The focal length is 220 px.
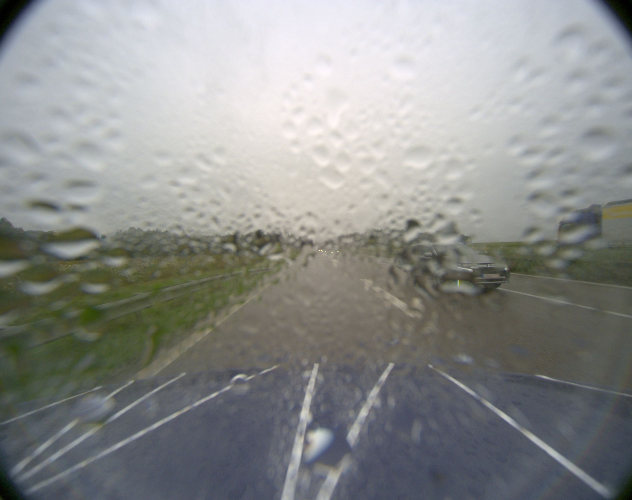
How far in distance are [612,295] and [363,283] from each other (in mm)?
7498

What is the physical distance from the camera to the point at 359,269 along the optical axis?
16382 millimetres

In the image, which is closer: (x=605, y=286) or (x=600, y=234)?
(x=605, y=286)

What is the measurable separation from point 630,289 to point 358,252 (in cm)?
4978

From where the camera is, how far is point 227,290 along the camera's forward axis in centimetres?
915

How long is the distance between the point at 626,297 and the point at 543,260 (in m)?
5.14

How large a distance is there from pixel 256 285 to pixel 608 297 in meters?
11.8

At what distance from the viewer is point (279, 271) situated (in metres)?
17.4

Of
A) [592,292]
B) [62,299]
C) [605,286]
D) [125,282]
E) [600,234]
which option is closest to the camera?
[592,292]

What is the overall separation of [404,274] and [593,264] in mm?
7190

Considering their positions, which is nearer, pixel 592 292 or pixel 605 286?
pixel 592 292

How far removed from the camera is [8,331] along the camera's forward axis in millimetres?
6024

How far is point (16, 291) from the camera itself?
7719mm

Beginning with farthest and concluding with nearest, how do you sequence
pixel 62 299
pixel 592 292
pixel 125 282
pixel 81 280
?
pixel 125 282
pixel 81 280
pixel 62 299
pixel 592 292

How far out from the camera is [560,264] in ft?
31.8

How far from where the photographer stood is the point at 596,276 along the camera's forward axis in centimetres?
831

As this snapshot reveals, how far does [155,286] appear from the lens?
11.1 metres

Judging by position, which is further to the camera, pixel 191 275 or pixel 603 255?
pixel 191 275

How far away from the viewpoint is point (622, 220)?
1354 cm

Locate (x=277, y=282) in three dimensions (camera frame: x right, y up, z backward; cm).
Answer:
(-214, -158, -1185)

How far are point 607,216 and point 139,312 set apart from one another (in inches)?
962

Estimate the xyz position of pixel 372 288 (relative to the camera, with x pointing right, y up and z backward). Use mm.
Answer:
(2138, -1412, -8648)

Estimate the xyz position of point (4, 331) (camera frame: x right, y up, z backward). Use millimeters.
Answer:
(-8349, -2115, -5927)
